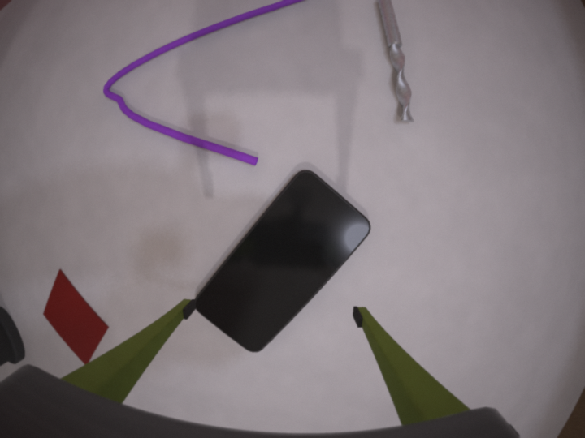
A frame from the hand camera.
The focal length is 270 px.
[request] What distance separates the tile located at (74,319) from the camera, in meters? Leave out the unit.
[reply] 0.212
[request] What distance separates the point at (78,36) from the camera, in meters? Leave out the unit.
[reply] 0.189
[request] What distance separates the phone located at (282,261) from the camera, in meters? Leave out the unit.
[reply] 0.194
